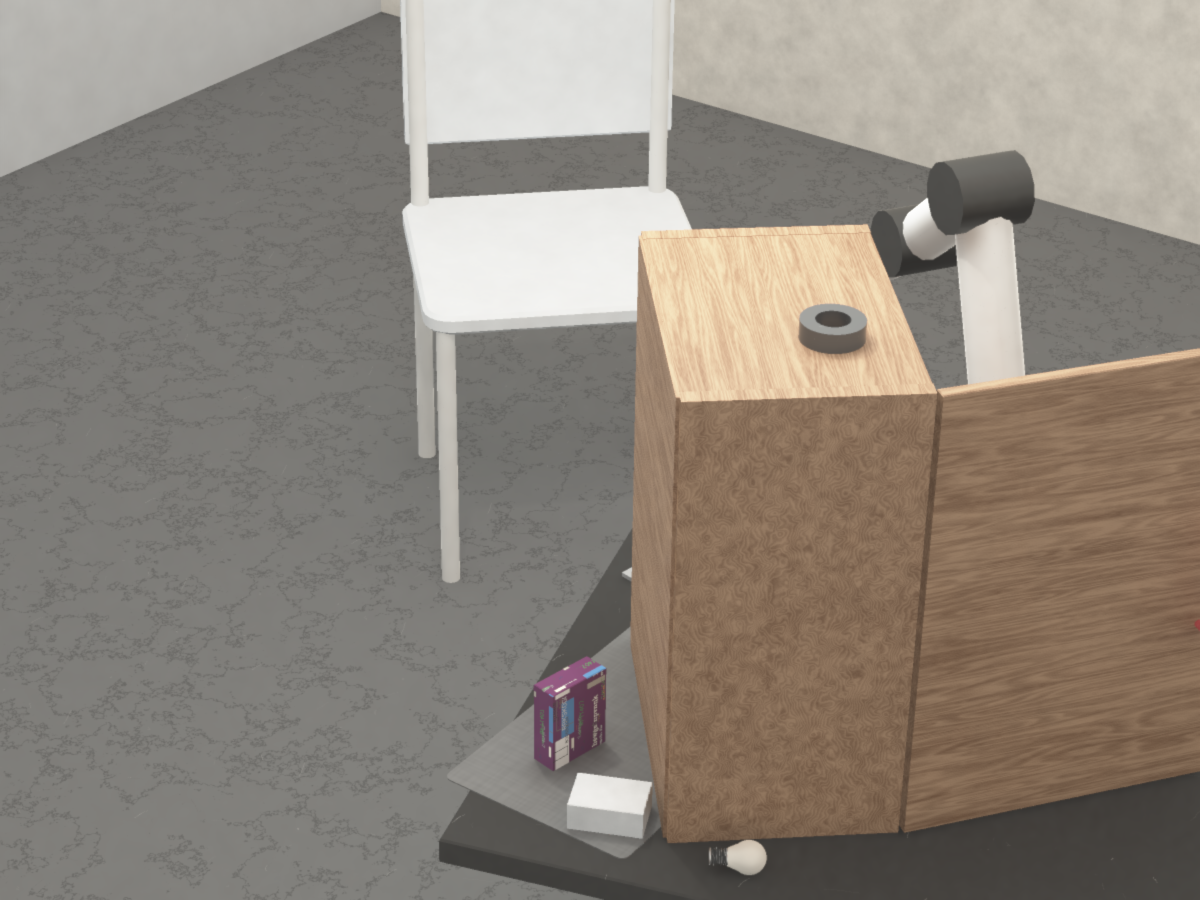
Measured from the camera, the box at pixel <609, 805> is 2.37 metres away.
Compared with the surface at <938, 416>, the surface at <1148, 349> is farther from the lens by 2.41 metres.
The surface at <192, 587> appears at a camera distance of 3.87 metres.
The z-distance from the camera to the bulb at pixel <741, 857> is 2.31 metres.
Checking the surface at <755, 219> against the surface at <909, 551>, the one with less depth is the surface at <909, 551>.
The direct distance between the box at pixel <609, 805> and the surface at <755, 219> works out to 2.79 metres.
